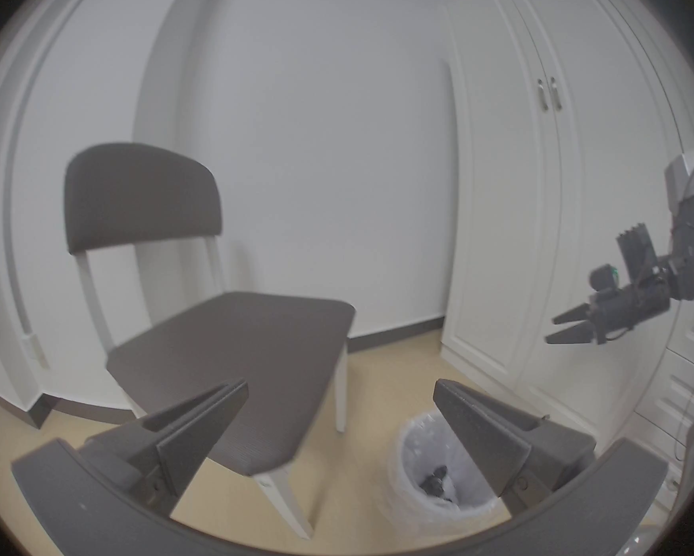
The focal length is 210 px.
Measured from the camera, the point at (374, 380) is 0.797 m away.
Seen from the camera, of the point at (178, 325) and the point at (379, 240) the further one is the point at (379, 240).
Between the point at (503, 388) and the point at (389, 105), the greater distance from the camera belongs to the point at (389, 105).
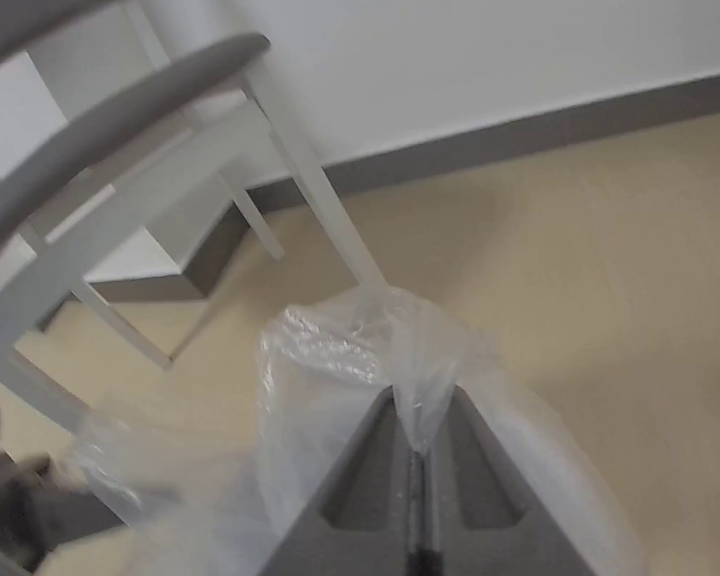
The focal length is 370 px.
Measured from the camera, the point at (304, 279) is 0.743 m away.
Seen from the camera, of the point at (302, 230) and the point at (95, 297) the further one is the point at (302, 230).
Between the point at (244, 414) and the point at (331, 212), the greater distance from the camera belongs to the point at (244, 414).
